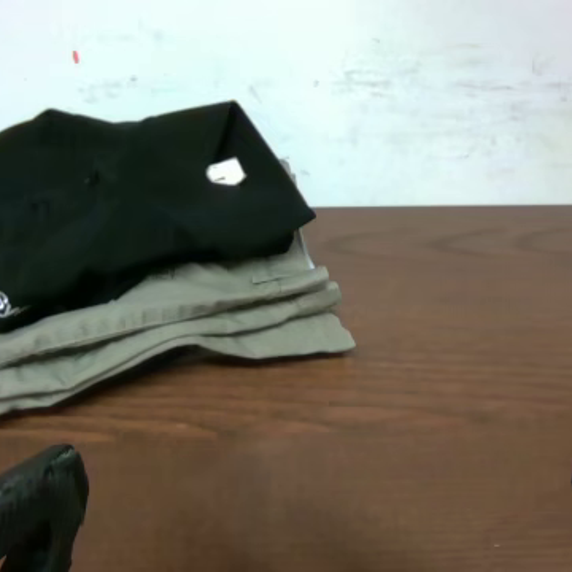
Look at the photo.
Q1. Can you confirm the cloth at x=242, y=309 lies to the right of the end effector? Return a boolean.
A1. false

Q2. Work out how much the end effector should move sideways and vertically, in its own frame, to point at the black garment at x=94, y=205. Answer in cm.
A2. left: 15.5 cm / down: 2.8 cm

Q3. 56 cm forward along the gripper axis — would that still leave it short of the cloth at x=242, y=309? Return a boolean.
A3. false

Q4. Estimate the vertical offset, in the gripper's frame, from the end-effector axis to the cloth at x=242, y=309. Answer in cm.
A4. down: 9.8 cm

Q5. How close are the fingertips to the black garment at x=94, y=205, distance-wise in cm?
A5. 29.8 cm

